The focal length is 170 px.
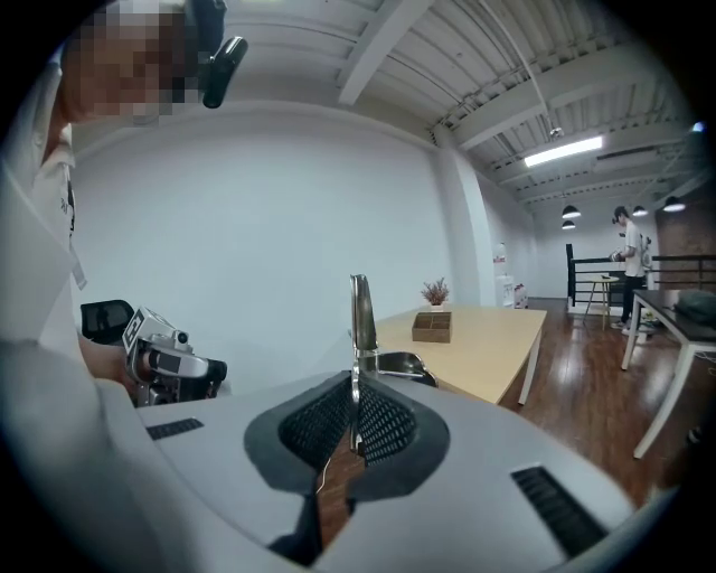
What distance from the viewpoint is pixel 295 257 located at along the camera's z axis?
3.391 feet

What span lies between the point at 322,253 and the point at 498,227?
3.263 m

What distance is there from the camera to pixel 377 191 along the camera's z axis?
130.5 cm

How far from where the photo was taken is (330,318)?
3.729 ft

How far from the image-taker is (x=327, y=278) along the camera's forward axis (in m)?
1.125

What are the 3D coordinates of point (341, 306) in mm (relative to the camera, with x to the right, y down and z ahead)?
(-109, 124, 1172)

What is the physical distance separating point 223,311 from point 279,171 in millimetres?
975

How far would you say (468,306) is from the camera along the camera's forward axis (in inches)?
49.13

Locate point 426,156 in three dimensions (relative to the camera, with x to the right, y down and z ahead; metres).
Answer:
(0.820, -1.562, 1.623)

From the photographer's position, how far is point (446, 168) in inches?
63.40

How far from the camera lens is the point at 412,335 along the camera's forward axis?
821 mm

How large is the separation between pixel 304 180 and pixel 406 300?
1231 millimetres

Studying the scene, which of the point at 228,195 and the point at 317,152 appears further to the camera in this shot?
the point at 317,152

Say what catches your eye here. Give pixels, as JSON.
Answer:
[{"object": "metal chair", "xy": [358, 315]}]

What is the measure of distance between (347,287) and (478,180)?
2910 millimetres

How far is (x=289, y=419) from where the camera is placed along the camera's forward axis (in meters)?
0.063

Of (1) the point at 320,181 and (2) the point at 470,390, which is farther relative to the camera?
(1) the point at 320,181

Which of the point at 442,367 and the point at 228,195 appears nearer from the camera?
the point at 442,367
